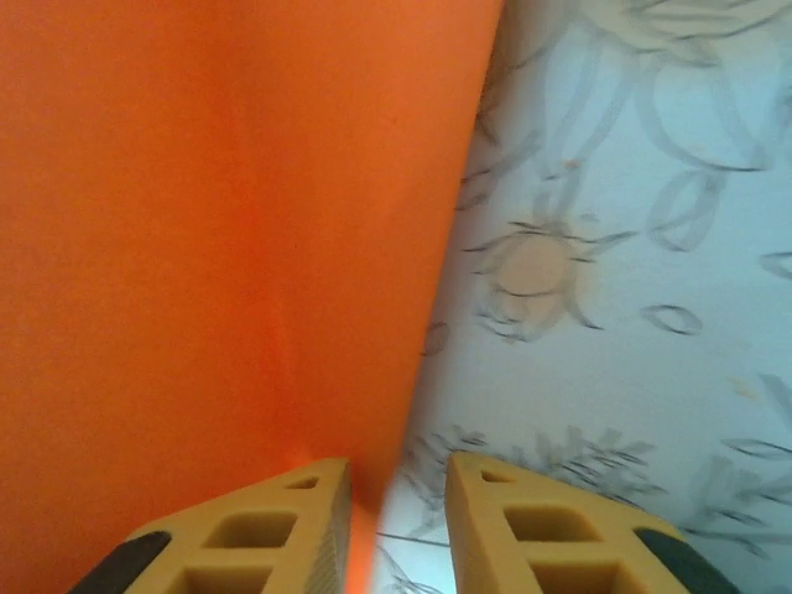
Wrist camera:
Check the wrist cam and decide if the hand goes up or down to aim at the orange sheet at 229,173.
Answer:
up
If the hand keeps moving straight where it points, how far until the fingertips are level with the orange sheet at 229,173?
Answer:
0.032 metres
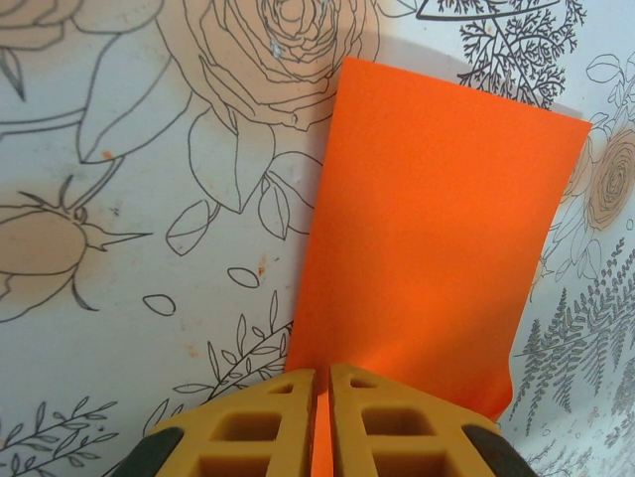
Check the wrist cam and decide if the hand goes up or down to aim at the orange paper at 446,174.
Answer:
up
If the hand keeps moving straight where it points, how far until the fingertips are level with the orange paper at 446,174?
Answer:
0.023 metres
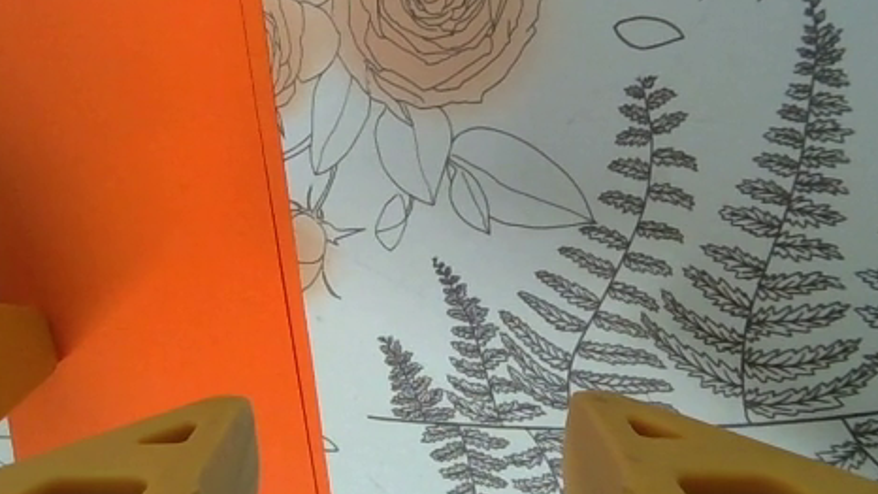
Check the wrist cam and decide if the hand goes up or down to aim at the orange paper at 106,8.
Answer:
up
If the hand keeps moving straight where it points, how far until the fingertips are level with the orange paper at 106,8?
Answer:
0.094 metres
